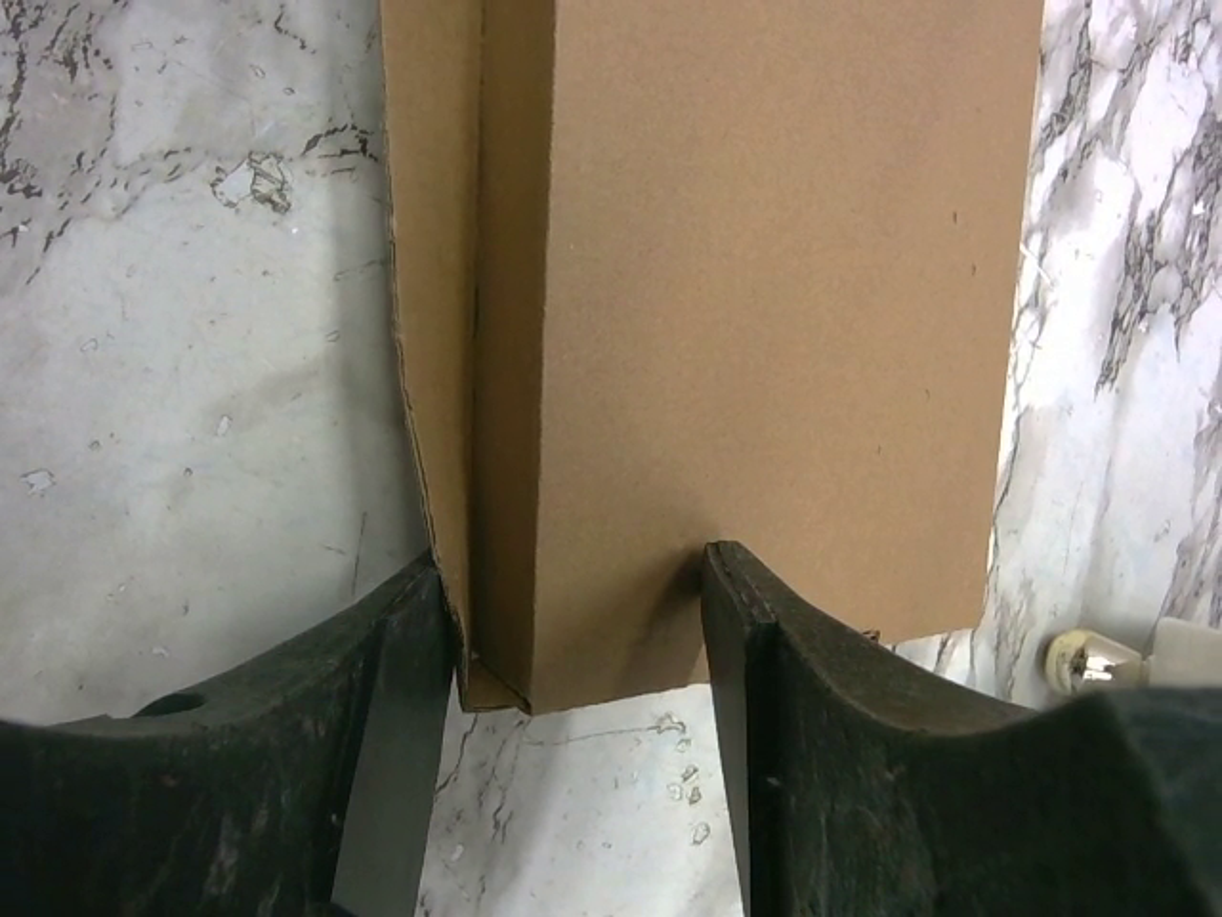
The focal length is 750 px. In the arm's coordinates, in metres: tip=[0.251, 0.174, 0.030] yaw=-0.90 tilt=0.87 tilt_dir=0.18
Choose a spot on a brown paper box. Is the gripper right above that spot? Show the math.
Brown paper box: pixel (707, 234)
Spot straight below the gripper: (580, 554)
Offset right in the image ≈ 0.021 m
Offset up in the image ≈ 0.061 m
Image right, in the arm's axes = (cos(yaw), sin(yaw)) = (cos(-0.90), sin(-0.90)) = (0.622, -0.783)
Image up, in the arm's axes = (-sin(yaw), cos(yaw)) = (0.783, 0.622)
Move = offset right × image right + offset up × image up = 0.021 × (0.622, -0.783) + 0.061 × (0.783, 0.622) = (0.061, 0.021) m
Target = tip + move = (0.251, 0.174) + (0.061, 0.021) = (0.312, 0.195) m
Length of the move = √(0.061² + 0.021²) = 0.065 m
Lined up (within 0.02 m)? 0.065 ≥ 0.02, so no
